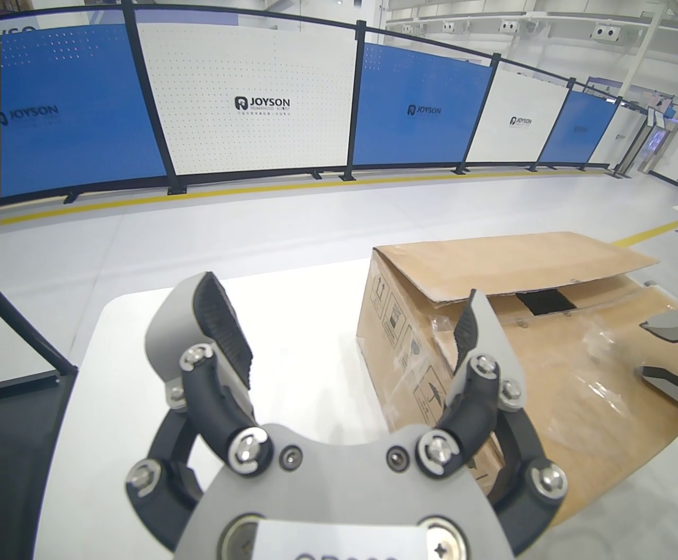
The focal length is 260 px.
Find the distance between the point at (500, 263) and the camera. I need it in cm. Looks like 24.1cm.
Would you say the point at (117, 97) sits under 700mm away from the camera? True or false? false
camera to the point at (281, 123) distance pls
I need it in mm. I'd say 1967mm.
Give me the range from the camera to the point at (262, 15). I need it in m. That's 1.499m.
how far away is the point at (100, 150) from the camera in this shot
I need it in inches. The point at (100, 150) sits about 62.1in away.
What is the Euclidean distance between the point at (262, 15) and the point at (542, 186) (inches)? roughly 129.6in
